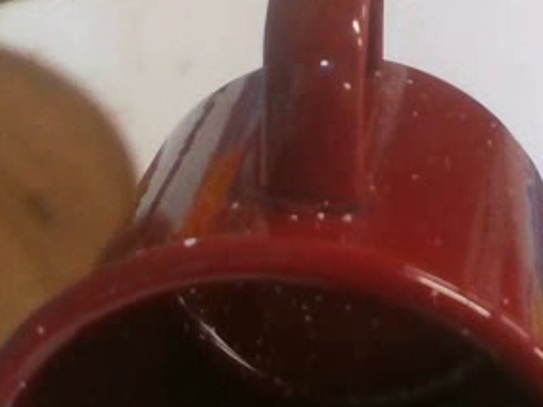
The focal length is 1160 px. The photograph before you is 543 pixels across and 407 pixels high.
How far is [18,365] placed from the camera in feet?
0.462

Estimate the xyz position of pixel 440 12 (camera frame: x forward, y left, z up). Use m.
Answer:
(0.550, -0.081, 0.092)

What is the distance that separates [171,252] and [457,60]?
16.72 inches

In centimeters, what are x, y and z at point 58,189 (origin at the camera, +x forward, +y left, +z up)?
(45.1, 8.1, 0.6)

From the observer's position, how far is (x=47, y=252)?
0.440m

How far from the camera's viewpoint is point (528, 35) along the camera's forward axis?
1.818ft

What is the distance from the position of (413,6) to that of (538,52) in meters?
0.064

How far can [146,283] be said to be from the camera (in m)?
0.131

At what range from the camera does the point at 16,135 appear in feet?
1.497

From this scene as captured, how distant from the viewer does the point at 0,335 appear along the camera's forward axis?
42.4 cm

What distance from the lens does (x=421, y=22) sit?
545 mm

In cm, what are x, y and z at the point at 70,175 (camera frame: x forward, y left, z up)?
(45.5, 7.7, 1.1)

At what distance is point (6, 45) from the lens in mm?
491

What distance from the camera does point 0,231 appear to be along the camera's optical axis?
0.440 meters
